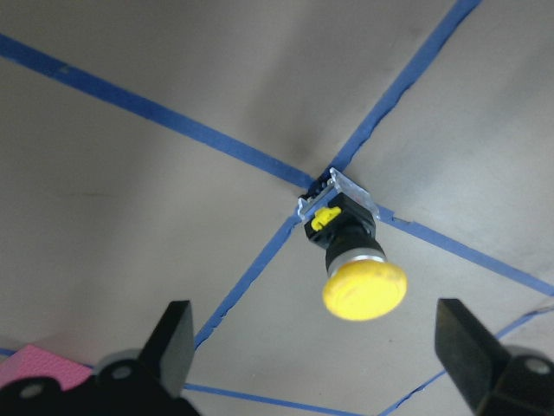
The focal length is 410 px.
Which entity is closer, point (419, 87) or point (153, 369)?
point (153, 369)

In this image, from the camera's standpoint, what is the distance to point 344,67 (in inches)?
7.31

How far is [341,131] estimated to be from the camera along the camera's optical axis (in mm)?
207

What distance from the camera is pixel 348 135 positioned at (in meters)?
0.209

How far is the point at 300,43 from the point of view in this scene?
0.177m

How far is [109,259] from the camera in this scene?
0.249 meters

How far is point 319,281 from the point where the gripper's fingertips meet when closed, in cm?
12.3

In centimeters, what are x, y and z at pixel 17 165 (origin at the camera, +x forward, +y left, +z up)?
(20.3, 13.4, 2.1)

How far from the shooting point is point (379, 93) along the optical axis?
196 mm

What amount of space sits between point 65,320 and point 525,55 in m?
0.320

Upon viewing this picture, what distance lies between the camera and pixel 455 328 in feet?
0.410

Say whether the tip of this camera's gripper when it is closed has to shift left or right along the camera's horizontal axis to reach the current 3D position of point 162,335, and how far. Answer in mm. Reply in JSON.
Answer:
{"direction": "left", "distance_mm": 47}

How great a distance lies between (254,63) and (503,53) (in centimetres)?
11.6

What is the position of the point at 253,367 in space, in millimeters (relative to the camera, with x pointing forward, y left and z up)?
(345, 26, -137)

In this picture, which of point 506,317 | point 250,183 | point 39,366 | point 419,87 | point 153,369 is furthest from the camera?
point 506,317

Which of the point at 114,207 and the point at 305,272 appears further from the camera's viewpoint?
the point at 305,272

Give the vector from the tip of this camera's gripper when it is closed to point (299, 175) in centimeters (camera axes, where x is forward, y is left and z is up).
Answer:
(6.3, 0.3, 5.6)

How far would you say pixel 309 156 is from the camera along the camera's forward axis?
0.705 ft

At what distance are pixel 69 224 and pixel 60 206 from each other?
1.3 cm

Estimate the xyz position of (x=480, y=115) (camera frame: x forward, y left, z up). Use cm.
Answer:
(20.9, -10.2, 4.7)

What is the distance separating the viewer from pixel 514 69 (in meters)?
0.195

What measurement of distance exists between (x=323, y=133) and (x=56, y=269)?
18.4cm

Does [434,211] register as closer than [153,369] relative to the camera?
No

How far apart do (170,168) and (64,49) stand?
0.071 m

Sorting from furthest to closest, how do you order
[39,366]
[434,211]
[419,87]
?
[39,366] > [434,211] > [419,87]

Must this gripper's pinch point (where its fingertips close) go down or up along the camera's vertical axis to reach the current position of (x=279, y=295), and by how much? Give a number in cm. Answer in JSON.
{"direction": "down", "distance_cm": 2.4}
